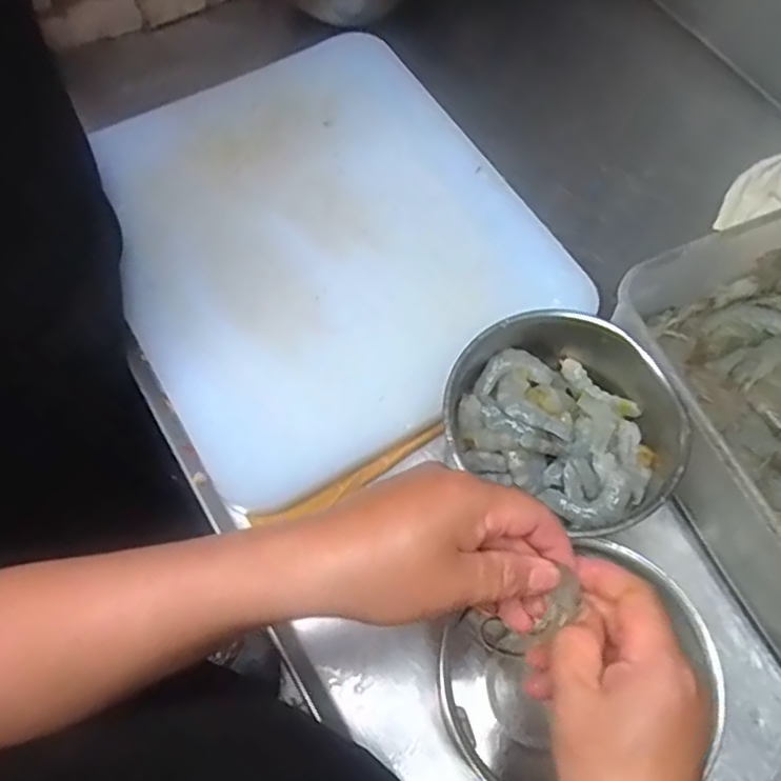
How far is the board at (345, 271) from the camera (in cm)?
60.3
